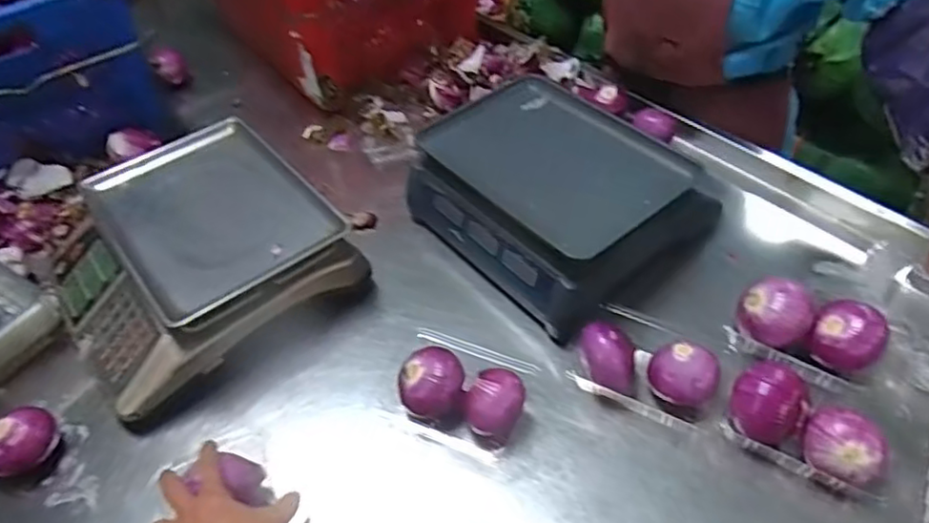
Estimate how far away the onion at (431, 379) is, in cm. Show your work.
Endpoints: (432, 345), (432, 421)
Real size ≈ 8.8 cm
Size in the image = 421 − 345 = 76 px
Focal length ≈ 630 px
Distance = focal length × real size ÷ size in the image = 630 × 8.8 ÷ 76 = 72.9 cm
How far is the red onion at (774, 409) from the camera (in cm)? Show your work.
Endpoints: (769, 361), (769, 445)
Real size ≈ 9.2 cm
Size in the image = 445 − 361 = 84 px
Distance = focal length × real size ÷ size in the image = 630 × 9.2 ÷ 84 = 69.0 cm
